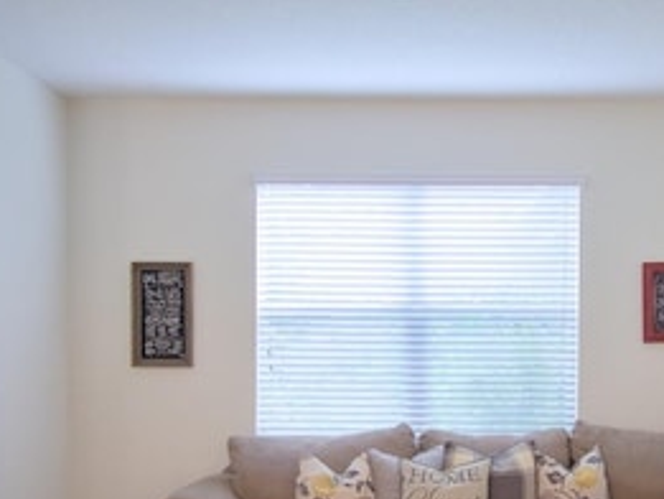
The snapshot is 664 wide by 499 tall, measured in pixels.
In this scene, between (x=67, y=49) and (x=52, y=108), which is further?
(x=52, y=108)

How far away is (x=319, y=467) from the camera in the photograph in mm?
3662

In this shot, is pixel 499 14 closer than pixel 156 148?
Yes

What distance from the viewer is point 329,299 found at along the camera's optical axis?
4359 mm

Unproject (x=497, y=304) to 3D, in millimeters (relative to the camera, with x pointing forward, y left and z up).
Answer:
(4253, -913, -304)

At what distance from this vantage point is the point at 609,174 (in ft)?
13.9

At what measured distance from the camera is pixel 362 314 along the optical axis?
14.2 ft

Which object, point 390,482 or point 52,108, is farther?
point 52,108

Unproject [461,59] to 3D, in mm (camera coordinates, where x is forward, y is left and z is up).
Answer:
(3620, -595, 836)

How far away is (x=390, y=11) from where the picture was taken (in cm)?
307

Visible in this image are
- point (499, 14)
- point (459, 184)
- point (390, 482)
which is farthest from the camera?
point (459, 184)

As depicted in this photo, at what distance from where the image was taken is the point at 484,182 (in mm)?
4279

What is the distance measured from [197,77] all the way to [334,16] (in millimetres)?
1108

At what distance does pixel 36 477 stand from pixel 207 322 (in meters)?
1.14

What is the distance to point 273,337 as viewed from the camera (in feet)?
14.3

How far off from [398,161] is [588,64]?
1137mm

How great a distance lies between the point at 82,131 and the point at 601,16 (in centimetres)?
280

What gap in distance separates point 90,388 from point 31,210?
1.00 meters

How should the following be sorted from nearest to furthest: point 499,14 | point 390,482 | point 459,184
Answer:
point 499,14, point 390,482, point 459,184

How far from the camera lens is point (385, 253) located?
14.2 ft

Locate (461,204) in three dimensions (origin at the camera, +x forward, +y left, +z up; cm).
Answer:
(431, -72, 23)

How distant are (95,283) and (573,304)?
260 centimetres

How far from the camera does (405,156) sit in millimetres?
4335
